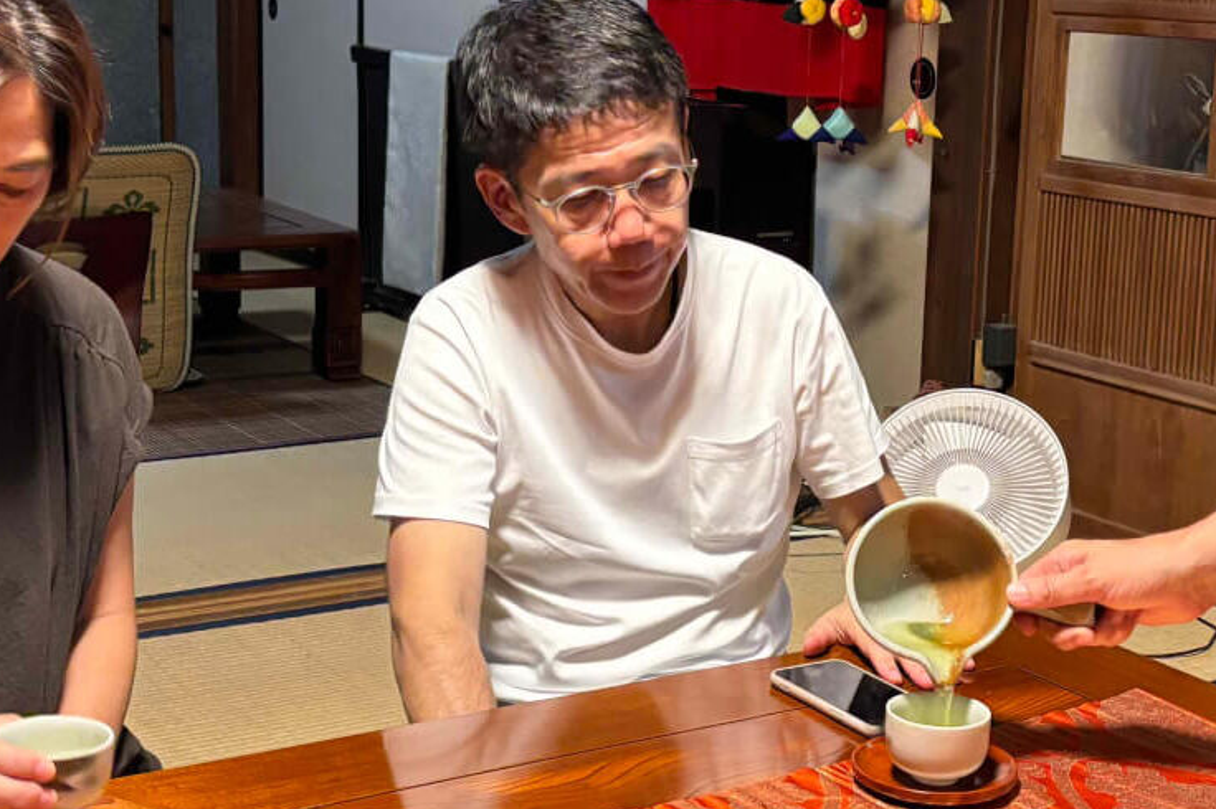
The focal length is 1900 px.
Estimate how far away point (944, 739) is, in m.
1.342
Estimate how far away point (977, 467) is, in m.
1.907
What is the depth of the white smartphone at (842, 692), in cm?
153.0
